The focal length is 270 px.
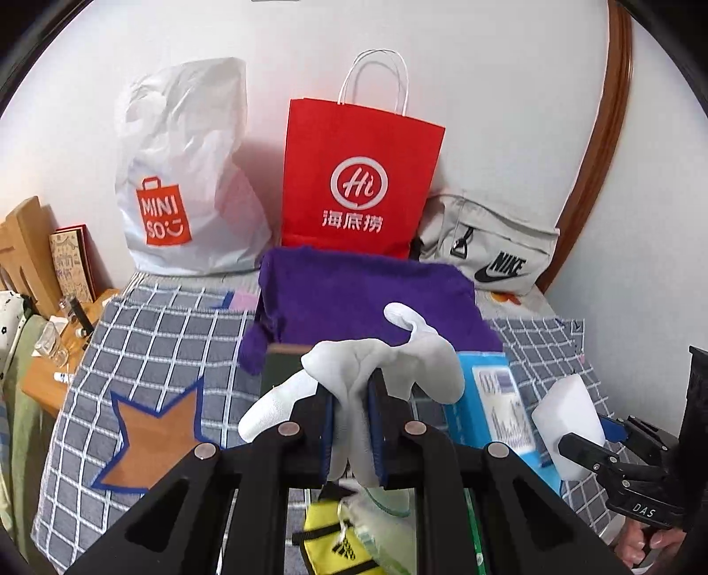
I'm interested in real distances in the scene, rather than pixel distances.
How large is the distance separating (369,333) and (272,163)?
0.35m

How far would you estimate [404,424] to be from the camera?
79mm

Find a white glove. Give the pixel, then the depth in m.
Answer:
(353, 362), 0.119 m

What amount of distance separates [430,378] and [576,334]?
617mm

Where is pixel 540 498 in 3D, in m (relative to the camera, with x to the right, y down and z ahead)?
(0.048, 0.048, 0.042)

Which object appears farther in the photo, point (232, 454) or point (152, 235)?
point (152, 235)

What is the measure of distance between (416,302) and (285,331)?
21.8 centimetres

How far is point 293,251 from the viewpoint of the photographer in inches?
16.73

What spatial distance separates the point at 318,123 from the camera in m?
0.31

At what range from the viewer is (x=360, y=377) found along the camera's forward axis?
0.12m

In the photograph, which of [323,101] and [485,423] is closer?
[485,423]

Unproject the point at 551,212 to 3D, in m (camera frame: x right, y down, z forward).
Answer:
(0.554, -0.262, 0.562)

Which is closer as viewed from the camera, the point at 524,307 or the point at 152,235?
the point at 152,235

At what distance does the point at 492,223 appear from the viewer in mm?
438

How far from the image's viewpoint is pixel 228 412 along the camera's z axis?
0.25 meters

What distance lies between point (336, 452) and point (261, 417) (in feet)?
0.12

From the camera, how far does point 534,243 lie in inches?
18.49

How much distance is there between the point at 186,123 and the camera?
21.7cm
